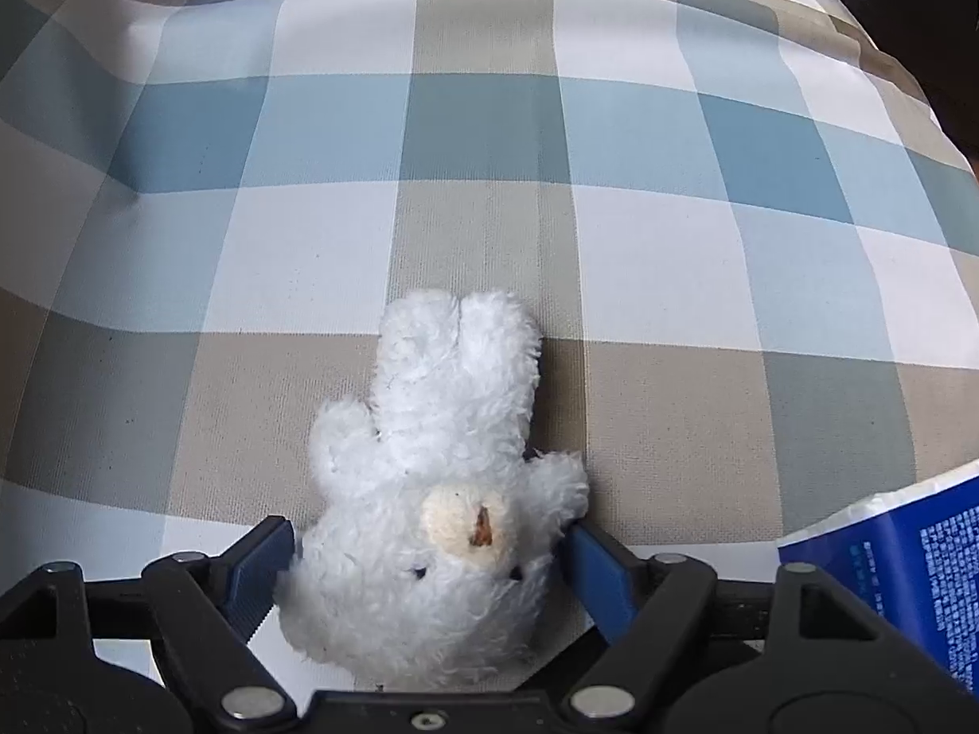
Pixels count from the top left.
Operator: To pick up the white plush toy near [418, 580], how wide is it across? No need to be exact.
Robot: 6 cm
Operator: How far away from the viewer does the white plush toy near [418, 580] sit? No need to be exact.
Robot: 11 cm
